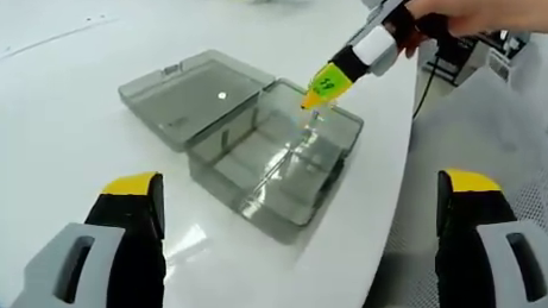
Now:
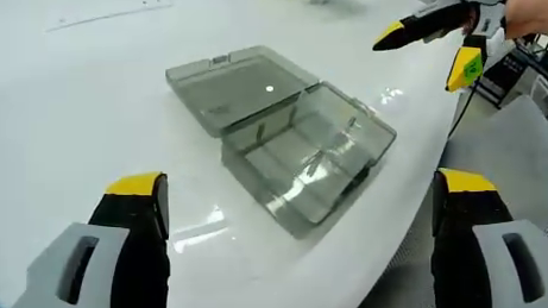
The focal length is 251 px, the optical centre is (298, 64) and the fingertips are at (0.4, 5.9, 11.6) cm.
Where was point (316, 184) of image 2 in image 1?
[292, 185]
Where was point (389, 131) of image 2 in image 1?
[355, 120]
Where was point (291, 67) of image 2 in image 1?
[245, 68]
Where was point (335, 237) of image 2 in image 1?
[323, 235]
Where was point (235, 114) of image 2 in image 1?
[196, 125]
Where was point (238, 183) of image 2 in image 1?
[211, 196]
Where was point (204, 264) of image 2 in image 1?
[191, 281]
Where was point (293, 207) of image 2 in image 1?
[272, 212]
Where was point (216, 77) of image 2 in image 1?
[170, 89]
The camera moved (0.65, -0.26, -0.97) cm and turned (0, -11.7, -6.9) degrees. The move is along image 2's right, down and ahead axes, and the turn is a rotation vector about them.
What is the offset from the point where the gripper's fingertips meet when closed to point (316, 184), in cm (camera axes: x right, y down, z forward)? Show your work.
Match in image 1: (292, 185)
Lens distortion: too large to triangulate
Depth by eye: about 23.3 cm
Right of the camera: about 1.9 cm
Down from the camera: about 12.2 cm
Offset = (right, down, depth) - fingertips = (1.9, 12.2, 23.3) - (0.4, 5.9, 11.6) = (1.5, 6.3, 11.7) cm
Between the fingers? no
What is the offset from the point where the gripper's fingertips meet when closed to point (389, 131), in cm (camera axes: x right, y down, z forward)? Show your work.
Match in image 1: (355, 120)
Lens distortion: too large to triangulate
Depth by eye: about 26.5 cm
Right of the camera: about 10.4 cm
Down from the camera: about 7.6 cm
Offset = (right, down, depth) - fingertips = (10.4, 7.6, 26.5) - (0.4, 5.9, 11.6) = (10.0, 1.7, 14.9) cm
Between the fingers? no
